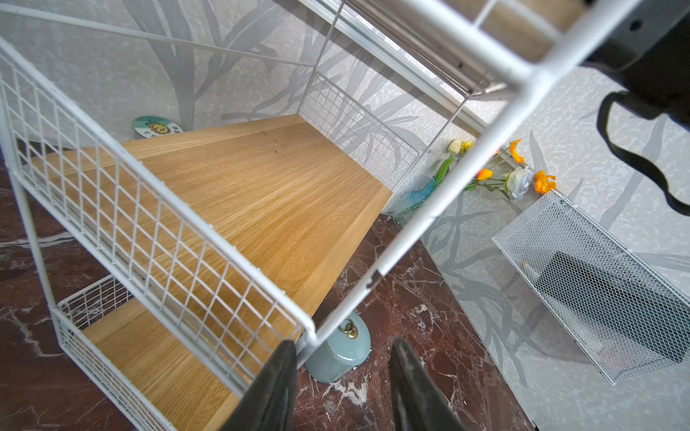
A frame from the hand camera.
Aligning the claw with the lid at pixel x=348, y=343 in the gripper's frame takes 0.8 centimetres right and 22.7 centimetres down.
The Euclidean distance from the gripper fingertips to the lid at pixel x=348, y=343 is 28.5 centimetres.
